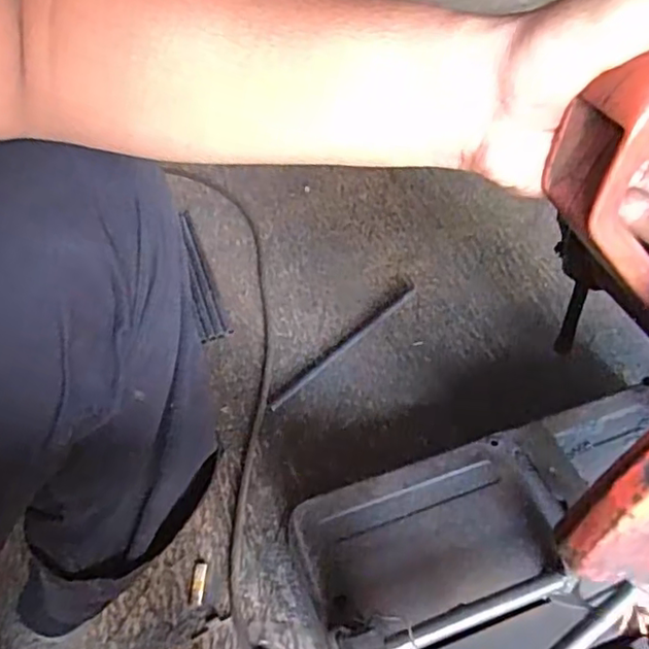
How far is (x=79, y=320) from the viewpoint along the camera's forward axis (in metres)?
0.355

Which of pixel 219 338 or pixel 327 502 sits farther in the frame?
pixel 219 338

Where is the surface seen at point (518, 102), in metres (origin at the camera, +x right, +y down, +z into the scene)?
(0.073, -0.083, 0.235)

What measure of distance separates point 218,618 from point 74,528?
0.184 metres

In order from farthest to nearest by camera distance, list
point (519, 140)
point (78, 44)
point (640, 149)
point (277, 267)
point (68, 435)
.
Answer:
1. point (277, 267)
2. point (68, 435)
3. point (78, 44)
4. point (519, 140)
5. point (640, 149)

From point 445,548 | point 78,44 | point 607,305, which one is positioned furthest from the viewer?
point 607,305

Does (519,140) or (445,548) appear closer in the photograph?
(519,140)

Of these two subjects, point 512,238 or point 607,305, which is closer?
point 607,305

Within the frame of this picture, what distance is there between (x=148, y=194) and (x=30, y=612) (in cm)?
44.0

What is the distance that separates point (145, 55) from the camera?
27.1 cm

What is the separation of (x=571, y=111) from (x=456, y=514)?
441 mm

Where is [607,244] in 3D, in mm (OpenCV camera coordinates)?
(111, -31, 247)

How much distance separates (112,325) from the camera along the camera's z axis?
0.369 metres

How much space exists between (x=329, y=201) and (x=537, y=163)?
31.45 inches

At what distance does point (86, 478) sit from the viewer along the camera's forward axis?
463mm

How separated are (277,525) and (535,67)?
54.8 centimetres

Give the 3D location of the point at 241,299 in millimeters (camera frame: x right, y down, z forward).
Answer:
(-119, -36, 901)

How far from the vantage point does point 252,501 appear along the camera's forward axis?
0.686 m

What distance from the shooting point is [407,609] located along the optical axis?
540mm

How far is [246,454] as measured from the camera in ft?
2.388

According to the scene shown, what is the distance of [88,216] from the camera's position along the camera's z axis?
346 millimetres

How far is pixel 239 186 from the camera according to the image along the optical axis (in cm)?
107.9

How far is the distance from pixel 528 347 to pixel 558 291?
0.118 m
